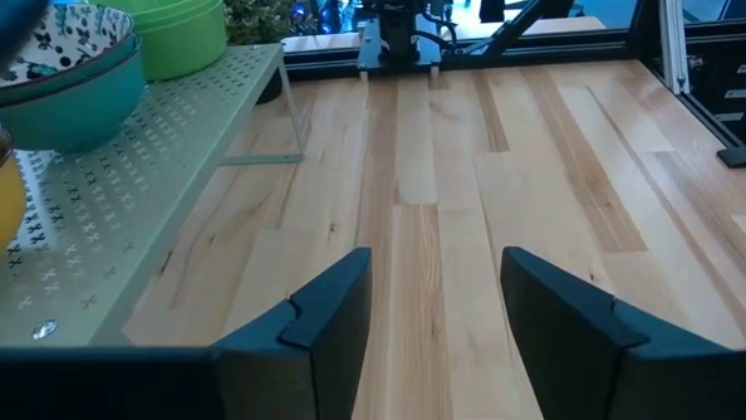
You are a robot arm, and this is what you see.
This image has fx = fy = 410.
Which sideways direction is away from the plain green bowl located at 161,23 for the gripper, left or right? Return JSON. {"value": "right"}
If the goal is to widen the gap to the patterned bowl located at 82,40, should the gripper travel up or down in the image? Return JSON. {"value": "down"}
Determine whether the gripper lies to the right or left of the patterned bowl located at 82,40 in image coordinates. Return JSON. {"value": "right"}
